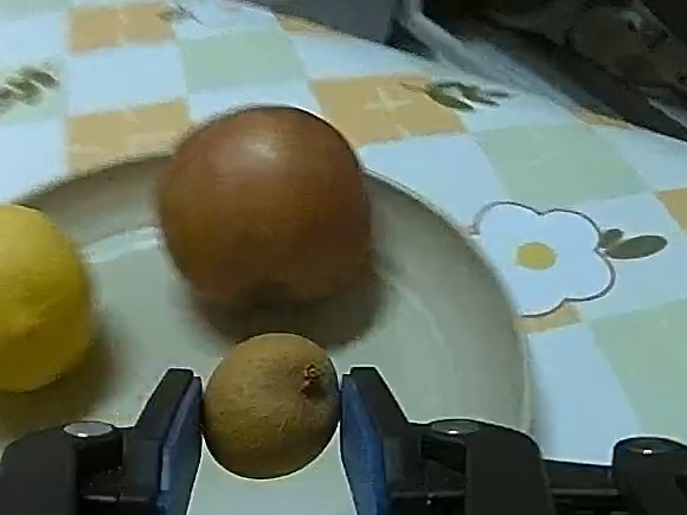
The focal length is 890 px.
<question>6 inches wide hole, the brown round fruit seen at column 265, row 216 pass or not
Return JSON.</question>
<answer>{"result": true}</answer>
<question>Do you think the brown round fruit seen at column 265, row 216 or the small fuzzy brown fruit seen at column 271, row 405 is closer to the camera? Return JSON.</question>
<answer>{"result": "small fuzzy brown fruit"}</answer>
